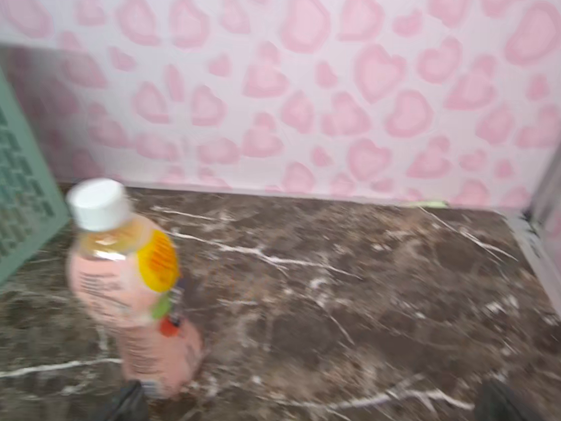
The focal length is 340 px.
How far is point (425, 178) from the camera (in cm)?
57.4
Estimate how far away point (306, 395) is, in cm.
33.1
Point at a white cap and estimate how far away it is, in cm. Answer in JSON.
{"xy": [97, 198], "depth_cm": 21.1}
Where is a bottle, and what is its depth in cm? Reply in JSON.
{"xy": [123, 263], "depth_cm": 22.3}
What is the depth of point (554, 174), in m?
0.529
